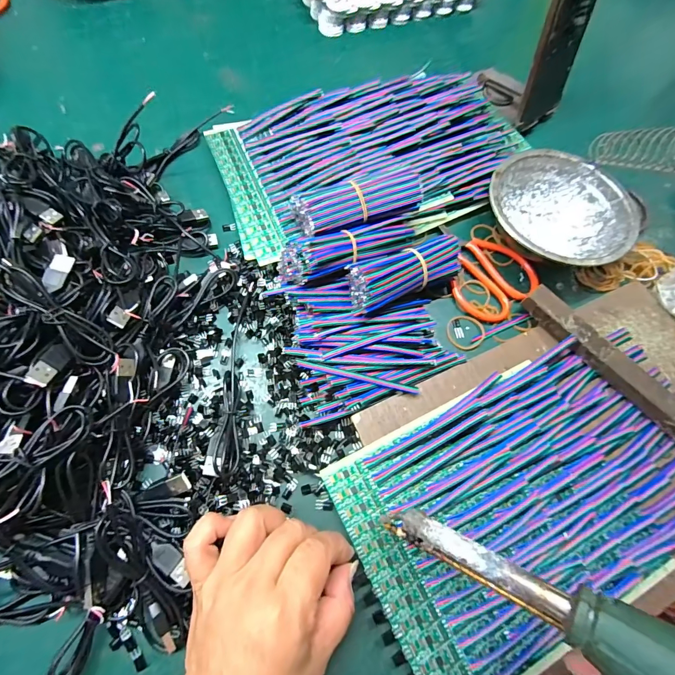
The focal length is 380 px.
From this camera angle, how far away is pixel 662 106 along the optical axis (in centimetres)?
71.6

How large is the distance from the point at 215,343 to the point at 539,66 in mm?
409

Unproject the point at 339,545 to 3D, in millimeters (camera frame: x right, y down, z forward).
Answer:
(0, 124, 228)

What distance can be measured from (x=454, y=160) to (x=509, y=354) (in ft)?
0.647

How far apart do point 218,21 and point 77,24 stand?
170 millimetres

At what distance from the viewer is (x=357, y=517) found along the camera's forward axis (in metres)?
0.261

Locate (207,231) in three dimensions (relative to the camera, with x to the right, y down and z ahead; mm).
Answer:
(-123, -99, 351)

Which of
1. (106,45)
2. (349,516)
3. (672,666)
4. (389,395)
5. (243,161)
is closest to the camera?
(672,666)

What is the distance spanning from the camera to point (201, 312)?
31.7 centimetres

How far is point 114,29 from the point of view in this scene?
1.469 ft

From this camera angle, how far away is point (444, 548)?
0.212 metres

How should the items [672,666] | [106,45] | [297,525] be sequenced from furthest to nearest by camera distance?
1. [106,45]
2. [297,525]
3. [672,666]

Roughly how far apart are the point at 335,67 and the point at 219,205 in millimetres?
243

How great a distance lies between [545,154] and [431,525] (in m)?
0.355

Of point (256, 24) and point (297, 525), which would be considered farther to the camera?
point (256, 24)

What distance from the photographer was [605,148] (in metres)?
0.354

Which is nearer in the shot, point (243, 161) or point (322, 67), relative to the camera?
point (243, 161)

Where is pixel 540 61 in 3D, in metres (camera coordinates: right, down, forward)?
(0.195, -0.267, 0.376)

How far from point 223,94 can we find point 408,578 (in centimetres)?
49.2

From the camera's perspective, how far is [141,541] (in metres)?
0.233

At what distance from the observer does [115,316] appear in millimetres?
262

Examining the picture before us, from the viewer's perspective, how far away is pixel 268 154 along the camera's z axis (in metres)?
0.371

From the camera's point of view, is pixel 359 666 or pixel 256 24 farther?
pixel 256 24
